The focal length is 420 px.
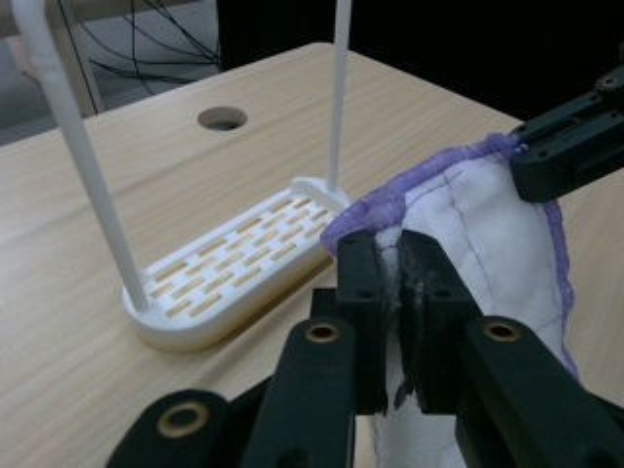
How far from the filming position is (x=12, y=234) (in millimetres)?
307

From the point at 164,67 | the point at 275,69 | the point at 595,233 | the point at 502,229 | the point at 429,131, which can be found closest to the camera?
the point at 502,229

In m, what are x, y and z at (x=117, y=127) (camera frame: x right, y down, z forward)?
(-0.182, -0.101, 0.414)

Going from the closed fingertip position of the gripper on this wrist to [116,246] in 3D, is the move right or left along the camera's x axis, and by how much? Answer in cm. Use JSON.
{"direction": "left", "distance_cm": 10.9}

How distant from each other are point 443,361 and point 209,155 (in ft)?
1.152

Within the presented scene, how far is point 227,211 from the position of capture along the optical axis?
335 millimetres

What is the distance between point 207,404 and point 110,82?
6.512 feet

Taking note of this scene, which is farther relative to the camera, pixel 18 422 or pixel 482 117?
pixel 482 117

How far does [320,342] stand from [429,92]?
0.506 metres

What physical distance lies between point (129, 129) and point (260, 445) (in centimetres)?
41.7

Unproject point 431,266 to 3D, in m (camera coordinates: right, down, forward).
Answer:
(0.024, 0.006, 0.082)

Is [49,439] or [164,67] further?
[164,67]

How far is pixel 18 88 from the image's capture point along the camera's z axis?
5.662 ft

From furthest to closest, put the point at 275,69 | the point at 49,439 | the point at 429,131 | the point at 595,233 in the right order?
the point at 275,69, the point at 429,131, the point at 595,233, the point at 49,439

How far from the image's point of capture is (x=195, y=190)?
1.154 ft

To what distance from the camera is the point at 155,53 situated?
194.3cm

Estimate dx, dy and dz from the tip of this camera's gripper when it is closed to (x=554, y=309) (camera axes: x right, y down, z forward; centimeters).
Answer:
(7.3, 2.3, 4.4)

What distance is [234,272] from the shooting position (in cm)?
27.5

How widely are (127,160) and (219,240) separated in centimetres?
14.1

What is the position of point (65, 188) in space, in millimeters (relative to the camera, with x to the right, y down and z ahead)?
(-192, -36, 346)

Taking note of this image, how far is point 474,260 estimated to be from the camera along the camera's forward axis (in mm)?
125

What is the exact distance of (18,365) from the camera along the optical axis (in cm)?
23.9

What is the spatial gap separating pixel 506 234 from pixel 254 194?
0.805ft

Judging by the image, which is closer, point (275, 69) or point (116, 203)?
point (116, 203)

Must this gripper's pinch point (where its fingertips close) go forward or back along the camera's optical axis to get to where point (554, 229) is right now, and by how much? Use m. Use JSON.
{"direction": "forward", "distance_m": 0.045}

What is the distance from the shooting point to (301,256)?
0.274 m

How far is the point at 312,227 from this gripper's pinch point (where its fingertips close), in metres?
0.198
